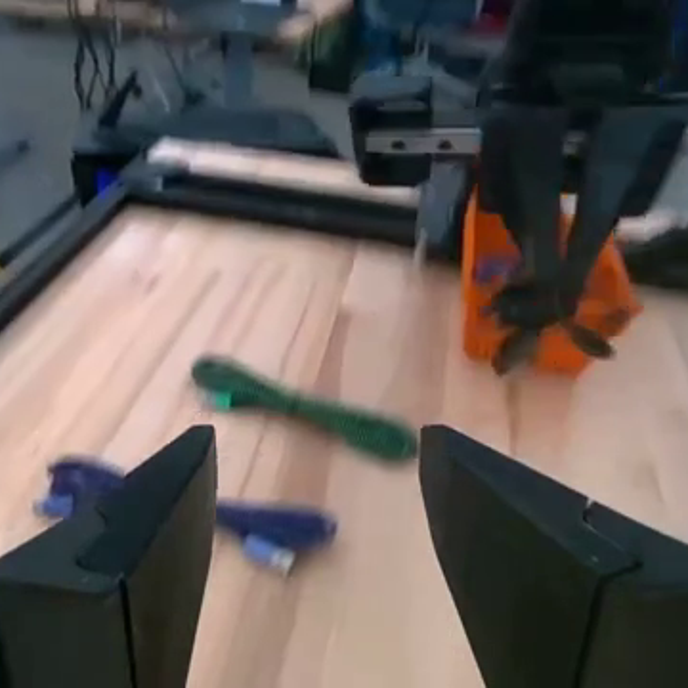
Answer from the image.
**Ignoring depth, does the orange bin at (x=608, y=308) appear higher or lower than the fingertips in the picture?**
Higher

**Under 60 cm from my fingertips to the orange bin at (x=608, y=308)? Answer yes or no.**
Yes

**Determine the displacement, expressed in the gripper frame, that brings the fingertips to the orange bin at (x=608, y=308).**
22.2 cm to the right, then 6.2 cm down, then 31.0 cm forward

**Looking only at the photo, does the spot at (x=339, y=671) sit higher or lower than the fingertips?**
Lower

